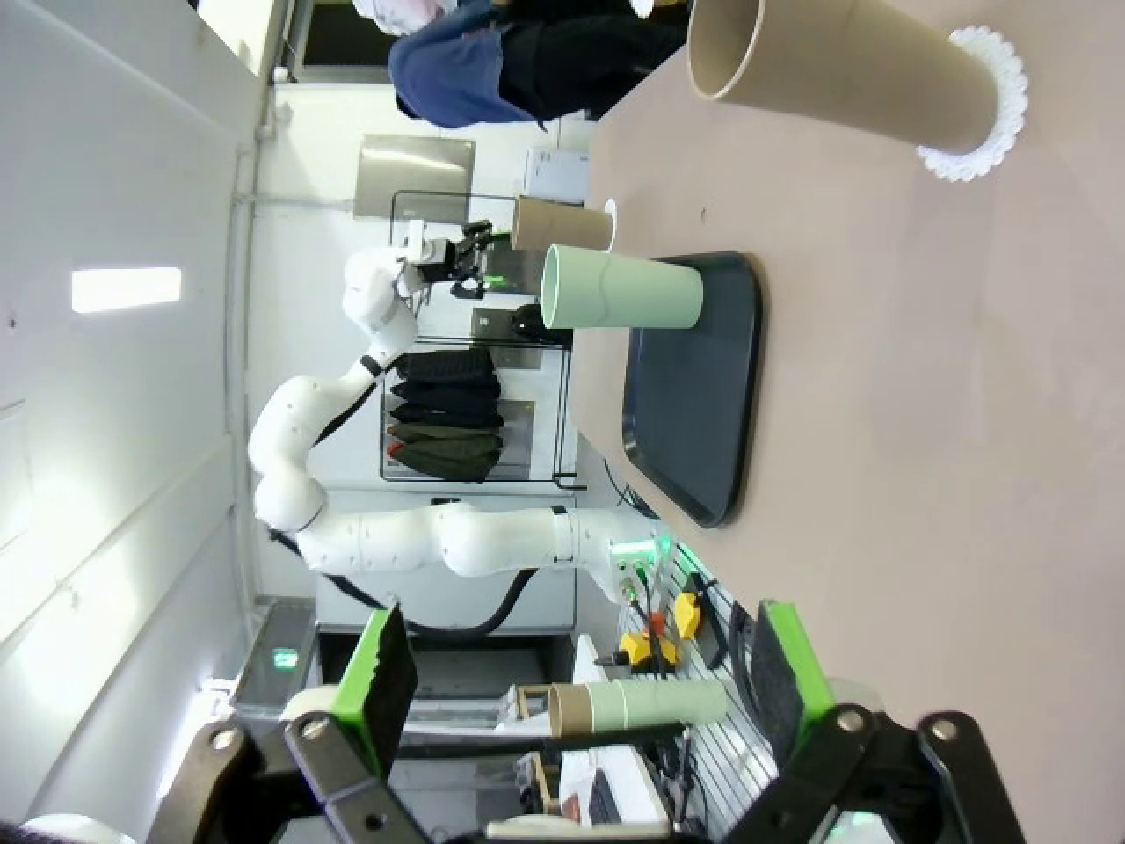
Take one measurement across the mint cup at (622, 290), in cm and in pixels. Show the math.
True size ≈ 7.1 cm
Endpoints: (622, 255), (622, 326)
Size in the image = 326 − 255 = 71 px
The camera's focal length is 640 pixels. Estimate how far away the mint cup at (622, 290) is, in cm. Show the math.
Depth = focal length × true size / size in the image = 640 × 7.1 / 71 = 64.0 cm
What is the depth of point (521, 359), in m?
4.489
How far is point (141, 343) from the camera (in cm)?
239.0
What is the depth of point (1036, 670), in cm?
23.5
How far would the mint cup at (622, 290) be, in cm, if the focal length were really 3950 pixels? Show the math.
Depth = focal length × true size / size in the image = 3950 × 7.1 / 71 = 395.0 cm
